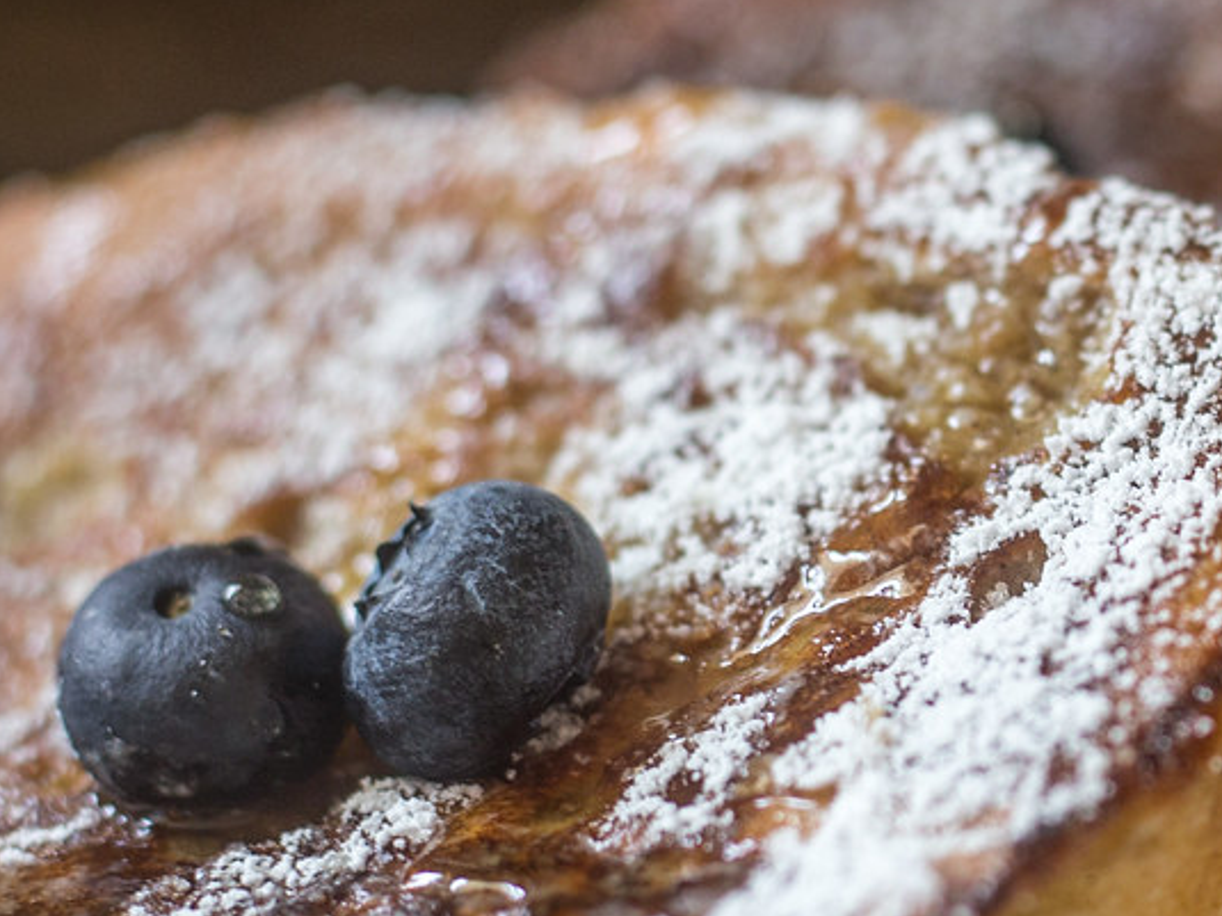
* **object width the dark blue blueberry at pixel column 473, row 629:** 15 mm
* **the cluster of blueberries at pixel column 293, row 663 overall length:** 26 mm
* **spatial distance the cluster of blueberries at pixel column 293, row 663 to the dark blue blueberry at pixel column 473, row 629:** 11 mm
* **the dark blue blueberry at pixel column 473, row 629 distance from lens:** 153 mm
